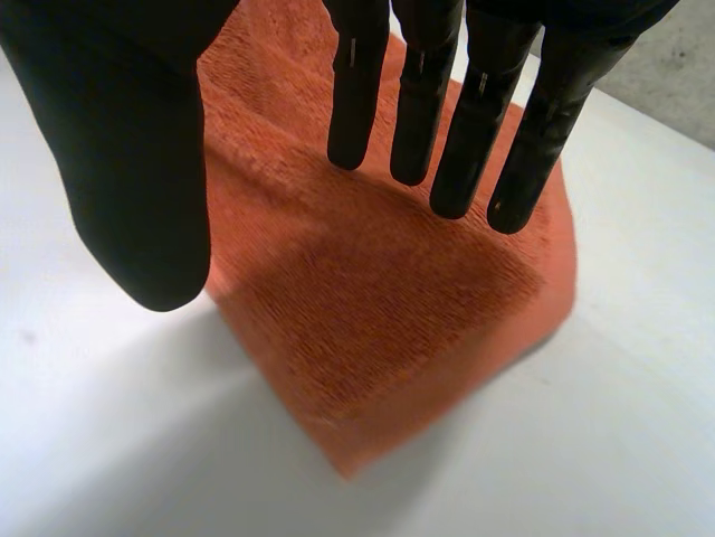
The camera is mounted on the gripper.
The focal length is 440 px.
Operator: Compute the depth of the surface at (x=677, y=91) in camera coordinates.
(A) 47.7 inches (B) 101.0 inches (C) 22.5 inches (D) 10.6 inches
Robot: (C) 22.5 inches
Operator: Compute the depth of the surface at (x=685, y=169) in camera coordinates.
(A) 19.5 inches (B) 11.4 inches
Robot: (A) 19.5 inches
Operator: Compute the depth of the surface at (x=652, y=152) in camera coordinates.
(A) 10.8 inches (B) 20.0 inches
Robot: (B) 20.0 inches
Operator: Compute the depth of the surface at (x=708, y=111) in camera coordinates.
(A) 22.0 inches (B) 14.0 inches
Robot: (A) 22.0 inches
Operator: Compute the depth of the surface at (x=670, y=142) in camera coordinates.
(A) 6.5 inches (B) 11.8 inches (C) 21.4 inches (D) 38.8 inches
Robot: (C) 21.4 inches
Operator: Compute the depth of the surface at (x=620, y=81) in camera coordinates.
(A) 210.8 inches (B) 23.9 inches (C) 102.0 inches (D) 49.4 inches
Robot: (B) 23.9 inches
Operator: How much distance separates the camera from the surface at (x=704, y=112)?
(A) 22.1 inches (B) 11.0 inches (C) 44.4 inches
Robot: (A) 22.1 inches
